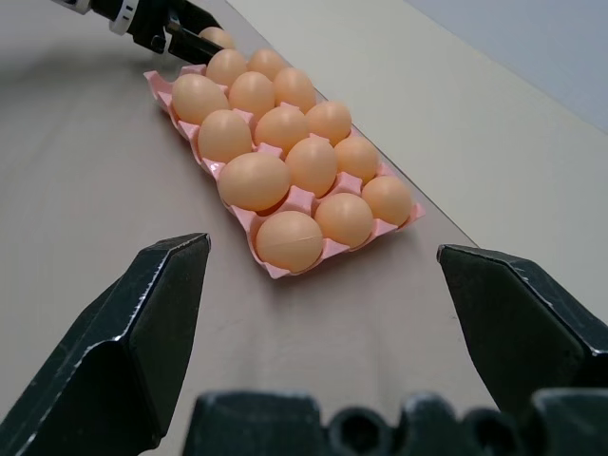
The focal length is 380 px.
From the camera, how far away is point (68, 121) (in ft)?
1.016

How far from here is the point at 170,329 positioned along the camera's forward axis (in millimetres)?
72

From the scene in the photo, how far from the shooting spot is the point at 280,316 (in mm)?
235

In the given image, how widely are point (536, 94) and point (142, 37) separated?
56.9 cm

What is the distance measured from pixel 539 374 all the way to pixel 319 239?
167 mm

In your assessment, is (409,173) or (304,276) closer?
(304,276)

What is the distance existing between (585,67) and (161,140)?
0.578 meters

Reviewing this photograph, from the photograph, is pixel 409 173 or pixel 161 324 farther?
pixel 409 173

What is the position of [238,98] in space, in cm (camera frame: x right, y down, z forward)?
(-5.1, -10.9, 31.6)

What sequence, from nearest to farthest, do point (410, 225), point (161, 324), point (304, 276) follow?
point (161, 324), point (304, 276), point (410, 225)

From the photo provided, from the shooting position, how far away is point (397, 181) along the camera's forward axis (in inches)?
10.95

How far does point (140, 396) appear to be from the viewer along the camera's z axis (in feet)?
0.203

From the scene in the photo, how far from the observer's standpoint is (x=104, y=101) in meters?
0.337

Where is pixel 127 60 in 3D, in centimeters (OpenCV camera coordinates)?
(-17.9, -17.4, 38.8)

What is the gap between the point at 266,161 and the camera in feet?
0.824

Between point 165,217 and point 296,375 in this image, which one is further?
point 165,217

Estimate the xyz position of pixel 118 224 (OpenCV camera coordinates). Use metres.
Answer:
(-0.123, -0.002, 0.254)

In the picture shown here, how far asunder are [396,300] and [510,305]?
194mm

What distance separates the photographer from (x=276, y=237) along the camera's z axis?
0.753 feet

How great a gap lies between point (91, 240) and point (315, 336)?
0.511ft

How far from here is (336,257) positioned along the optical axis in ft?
0.908

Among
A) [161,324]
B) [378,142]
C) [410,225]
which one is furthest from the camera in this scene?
[378,142]

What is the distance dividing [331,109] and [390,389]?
8.67 inches
